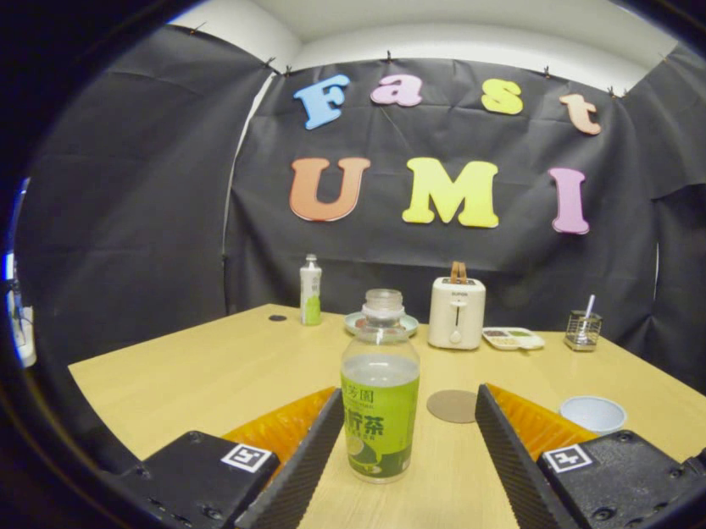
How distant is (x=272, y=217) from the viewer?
99.4cm

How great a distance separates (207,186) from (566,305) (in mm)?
1405

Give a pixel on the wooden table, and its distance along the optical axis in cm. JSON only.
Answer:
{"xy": [203, 378], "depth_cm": 34.7}

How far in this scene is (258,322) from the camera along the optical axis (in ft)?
2.28

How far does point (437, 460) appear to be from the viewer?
195 mm

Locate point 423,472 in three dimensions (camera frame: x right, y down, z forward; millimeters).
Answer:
(51, 227, 178)

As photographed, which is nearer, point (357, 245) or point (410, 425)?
point (410, 425)

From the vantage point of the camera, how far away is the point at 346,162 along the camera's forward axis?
3.259ft

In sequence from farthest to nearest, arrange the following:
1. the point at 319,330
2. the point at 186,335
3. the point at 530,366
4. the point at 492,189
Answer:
the point at 492,189 → the point at 319,330 → the point at 186,335 → the point at 530,366

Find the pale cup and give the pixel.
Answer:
(593, 414)

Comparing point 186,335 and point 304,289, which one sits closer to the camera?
point 186,335

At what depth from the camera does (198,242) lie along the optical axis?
0.87 m

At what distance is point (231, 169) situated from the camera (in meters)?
0.96

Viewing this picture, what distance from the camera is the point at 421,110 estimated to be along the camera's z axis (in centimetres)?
92.5

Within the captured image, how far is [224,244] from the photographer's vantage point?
38.53 inches

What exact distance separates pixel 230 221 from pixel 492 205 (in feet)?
3.22

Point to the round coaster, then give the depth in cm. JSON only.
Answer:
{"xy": [453, 405], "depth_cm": 31.1}

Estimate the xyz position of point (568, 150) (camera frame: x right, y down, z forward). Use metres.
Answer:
(0.812, -0.565, 0.741)

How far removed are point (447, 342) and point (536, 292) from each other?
495mm

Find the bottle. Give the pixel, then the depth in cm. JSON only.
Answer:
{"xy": [380, 387], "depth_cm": 15.2}

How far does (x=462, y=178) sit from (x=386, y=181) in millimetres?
277
